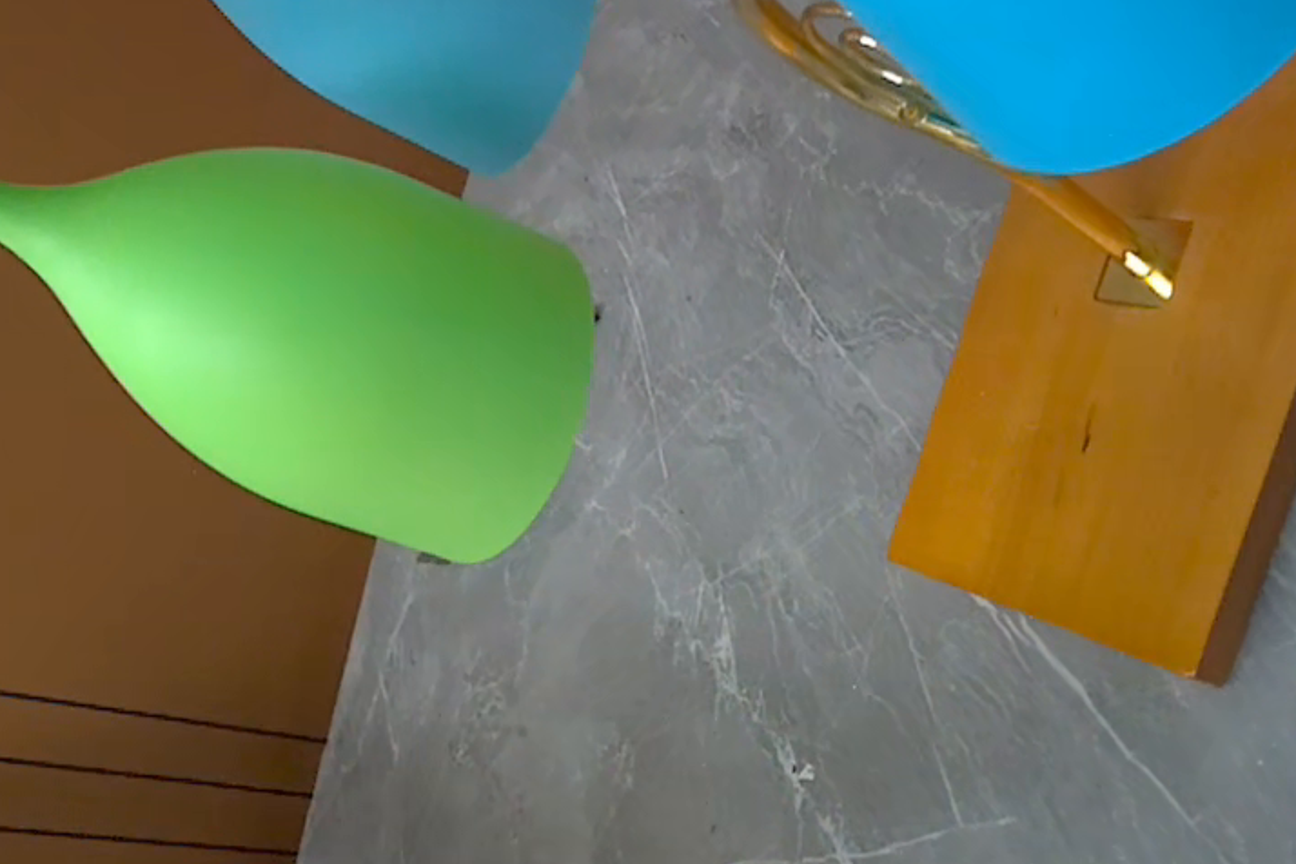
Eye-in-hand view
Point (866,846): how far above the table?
0.0 inches
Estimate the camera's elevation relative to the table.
13.2 inches
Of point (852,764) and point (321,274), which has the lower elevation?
Point (852,764)
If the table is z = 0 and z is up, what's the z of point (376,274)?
9.1 inches
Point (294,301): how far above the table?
9.6 inches
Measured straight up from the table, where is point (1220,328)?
0.8 inches
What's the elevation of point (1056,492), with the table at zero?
0.9 inches
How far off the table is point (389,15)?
8.8 inches
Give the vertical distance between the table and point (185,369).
10.2 inches
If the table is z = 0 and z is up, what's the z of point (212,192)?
10.3 inches
